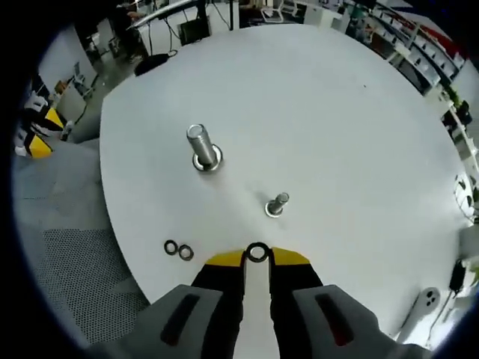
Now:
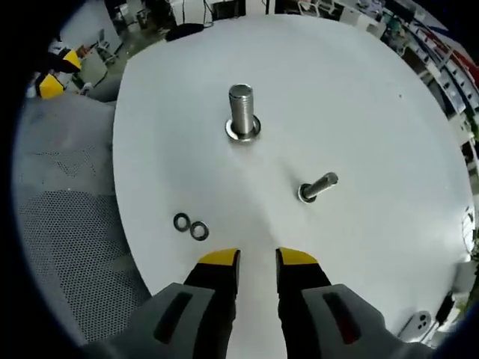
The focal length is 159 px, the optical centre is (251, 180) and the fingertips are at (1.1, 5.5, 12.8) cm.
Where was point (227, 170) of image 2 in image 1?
[201, 197]
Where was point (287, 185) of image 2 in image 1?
[255, 204]
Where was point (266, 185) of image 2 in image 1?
[235, 206]
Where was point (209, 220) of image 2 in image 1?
[193, 242]
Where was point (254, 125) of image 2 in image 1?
[216, 155]
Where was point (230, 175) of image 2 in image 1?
[204, 201]
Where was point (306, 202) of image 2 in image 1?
[274, 216]
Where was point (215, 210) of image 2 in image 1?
[196, 233]
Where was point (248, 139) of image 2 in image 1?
[214, 168]
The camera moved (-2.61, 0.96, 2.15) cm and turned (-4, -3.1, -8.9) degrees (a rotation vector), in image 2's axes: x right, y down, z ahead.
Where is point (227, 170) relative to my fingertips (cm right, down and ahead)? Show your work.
Match in image 1: (201, 197)
Lens distortion: too large to triangulate
Depth ~ 16.0 cm
Right of the camera = (x - centre x) * depth / focal length = (227 - 251) * 16.0 / 159 = -2.4 cm
Down from the camera = (y - centre y) * depth / focal length = (170 - 180) * 16.0 / 159 = -1.0 cm
Offset = (right, down, depth) - fingertips = (-2.4, -1.0, 16.0) - (1.1, 5.5, 12.8) = (-3.5, -6.5, 3.2) cm
Is that point where the fingertips would close? no
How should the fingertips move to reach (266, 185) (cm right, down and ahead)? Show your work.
Match in image 1: (235, 206)
Lens distortion: small
With the camera's turn undone = (235, 206) rotated by (4, 3.1, 8.9) degrees = (241, 193)
Parallax in x = 241 - 266 = -25 px
Pixels from centre = 241 - 251 = -10 px
Depth = (focal length * move right - pixels from centre * move ahead) / parallax = (159 * (-2.61) - (-10) * 2.15) / (-25) = (-414.99 - (-21.5)) / (-25) = -393.49 / (-25) = 15.7 cm
Right of the camera = (x - centre x) * depth / focal length = (266 - 251) * 15.7 / 159 = 1.5 cm
Down from the camera = (y - centre y) * depth / focal length = (185 - 180) * 15.7 / 159 = 0.5 cm
Offset = (right, down, depth) - fingertips = (1.5, 0.5, 15.7) - (1.1, 5.5, 12.8) = (0.4, -5.0, 2.9) cm
Is that point where the fingertips would close? no
